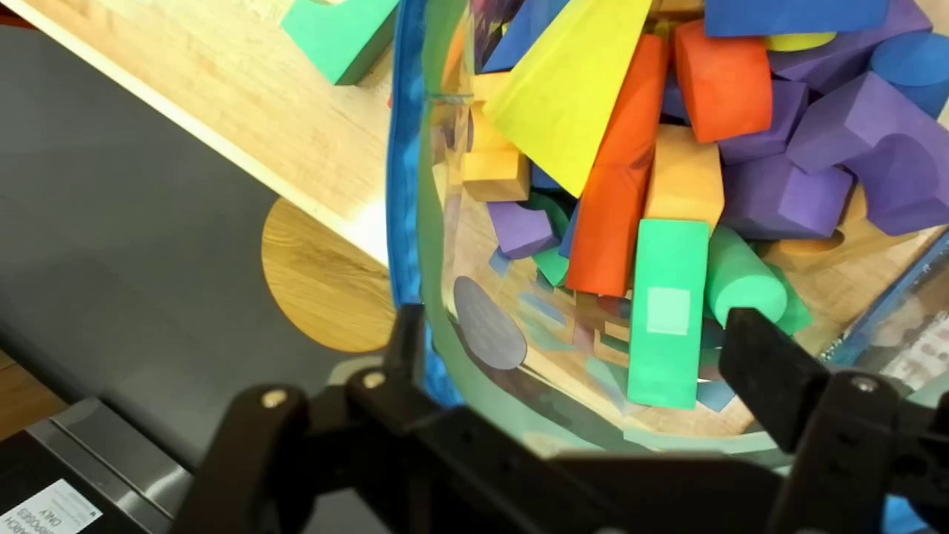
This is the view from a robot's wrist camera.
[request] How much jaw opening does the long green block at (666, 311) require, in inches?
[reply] 1.4
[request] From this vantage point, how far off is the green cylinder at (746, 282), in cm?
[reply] 29.0
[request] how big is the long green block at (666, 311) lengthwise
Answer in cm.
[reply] 10.4
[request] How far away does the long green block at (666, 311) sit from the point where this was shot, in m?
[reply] 0.303
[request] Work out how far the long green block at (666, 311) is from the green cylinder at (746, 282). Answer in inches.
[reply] 1.7
